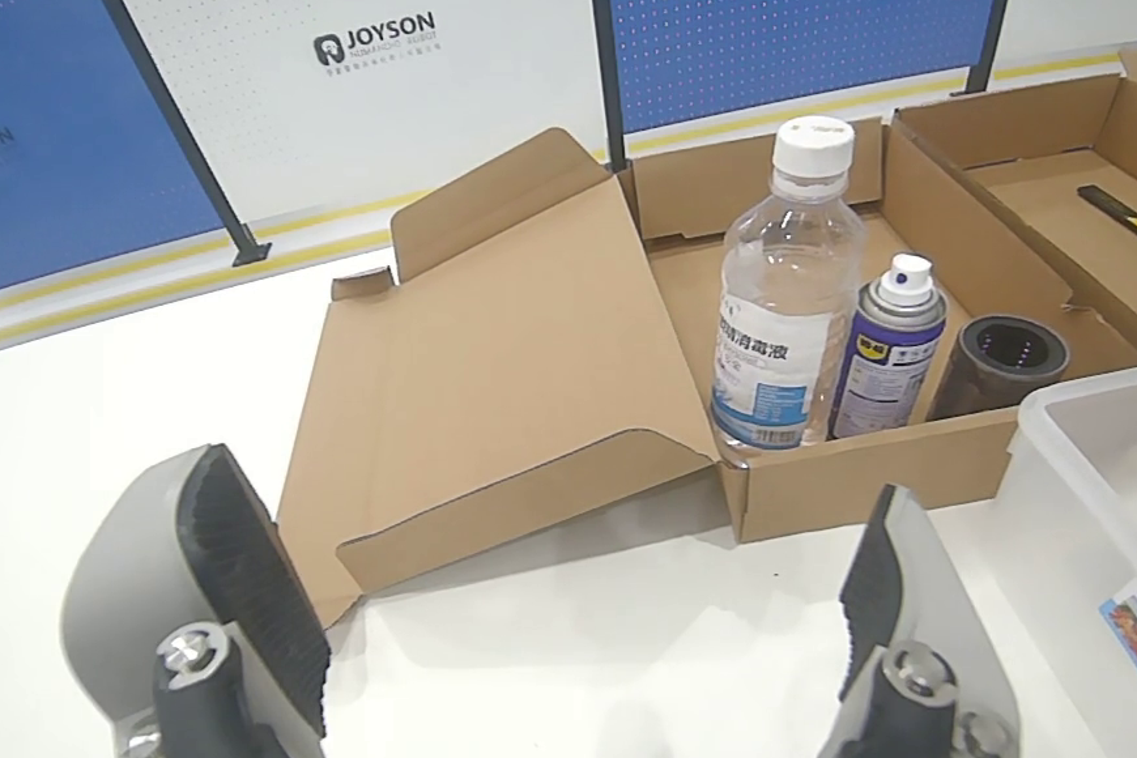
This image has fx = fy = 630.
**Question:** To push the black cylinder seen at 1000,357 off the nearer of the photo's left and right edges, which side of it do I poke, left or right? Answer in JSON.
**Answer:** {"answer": "left"}

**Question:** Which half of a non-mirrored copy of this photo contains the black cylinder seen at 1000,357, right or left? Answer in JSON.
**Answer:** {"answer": "right"}

